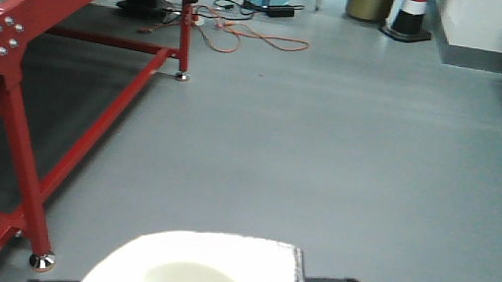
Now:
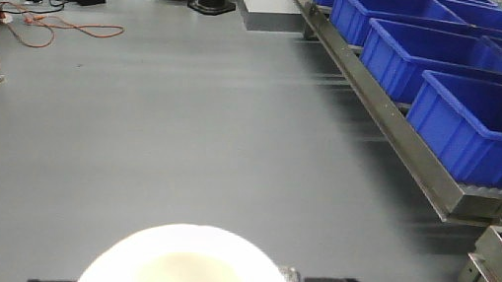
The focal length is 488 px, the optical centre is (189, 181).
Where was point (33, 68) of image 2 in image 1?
[216, 71]
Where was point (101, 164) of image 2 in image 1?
[268, 175]
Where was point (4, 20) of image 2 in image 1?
[196, 22]
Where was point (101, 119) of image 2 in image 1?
[274, 131]
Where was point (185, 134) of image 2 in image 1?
[359, 162]
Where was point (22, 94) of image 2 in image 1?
[204, 94]
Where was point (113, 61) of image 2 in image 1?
[294, 76]
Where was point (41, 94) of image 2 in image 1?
[221, 97]
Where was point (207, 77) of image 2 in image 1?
[390, 106]
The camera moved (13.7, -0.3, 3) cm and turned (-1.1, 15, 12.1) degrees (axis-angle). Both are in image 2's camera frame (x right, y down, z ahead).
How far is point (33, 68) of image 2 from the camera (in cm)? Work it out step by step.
Same point in image 1: (216, 71)
Lens distortion: small
With the camera's turn undone = (216, 71) rotated by (1.1, -15, -12.1) degrees = (62, 69)
Disparity in x = 62 − 33 = 29 px
Pixels from centre = 62 − 189 = -127 px
Depth = (focal length × move right − pixels from centre × move ahead) / disparity = (488 × 13.7 − (-127) × 3) / 29 = (6685.6 − (-381)) / 29 = 7066.6 / 29 = 243.7 cm
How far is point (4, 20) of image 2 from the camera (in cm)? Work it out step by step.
Same point in image 1: (196, 22)
Lens distortion: small
With the camera's turn undone = (196, 22) rotated by (1.1, -15, -12.1) degrees = (29, 21)
Disparity in x = 29 − 4 = 25 px
Pixels from centre = 29 − 189 = -160 px
Depth = (focal length × move right − pixels from centre × move ahead) / disparity = (488 × 13.7 − (-160) × 3) / 25 = (6685.6 − (-480)) / 25 = 7165.6 / 25 = 286.6 cm
